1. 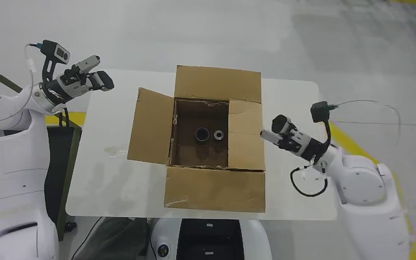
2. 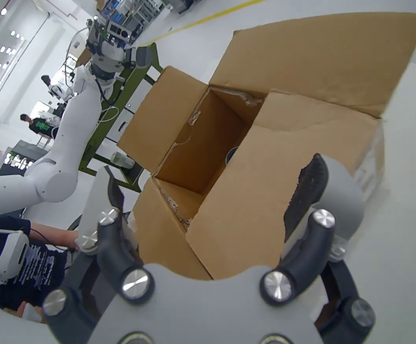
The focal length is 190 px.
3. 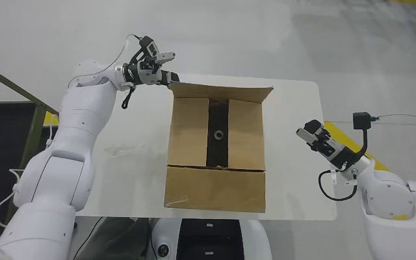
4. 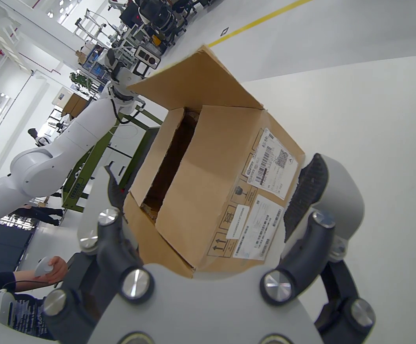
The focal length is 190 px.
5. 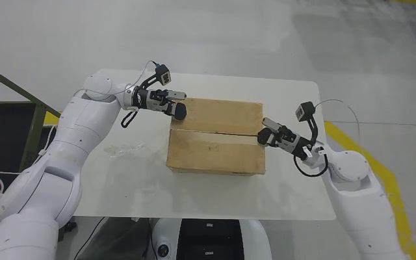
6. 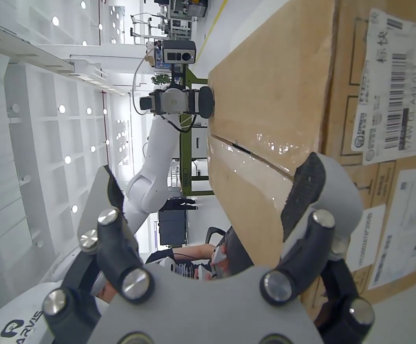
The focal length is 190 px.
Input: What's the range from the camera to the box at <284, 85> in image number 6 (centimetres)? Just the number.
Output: 11.9
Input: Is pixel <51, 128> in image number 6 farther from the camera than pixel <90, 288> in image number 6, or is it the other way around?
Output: pixel <51, 128> in image number 6
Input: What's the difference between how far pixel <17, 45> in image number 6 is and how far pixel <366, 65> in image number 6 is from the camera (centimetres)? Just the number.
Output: 290.0
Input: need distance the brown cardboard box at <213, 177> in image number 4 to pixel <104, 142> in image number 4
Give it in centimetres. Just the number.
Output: 86.7
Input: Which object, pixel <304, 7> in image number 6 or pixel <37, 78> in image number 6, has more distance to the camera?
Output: pixel <37, 78> in image number 6
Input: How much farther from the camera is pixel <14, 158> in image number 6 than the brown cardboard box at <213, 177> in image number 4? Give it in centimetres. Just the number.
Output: 352.9
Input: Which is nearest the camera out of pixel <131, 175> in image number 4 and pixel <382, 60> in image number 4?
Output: pixel <382, 60> in image number 4
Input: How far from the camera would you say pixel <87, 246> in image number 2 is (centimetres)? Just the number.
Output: 7.9
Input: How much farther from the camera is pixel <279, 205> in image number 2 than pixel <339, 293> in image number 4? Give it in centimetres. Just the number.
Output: 12.5
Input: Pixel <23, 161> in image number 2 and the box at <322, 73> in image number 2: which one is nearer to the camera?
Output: box at <322, 73> in image number 2
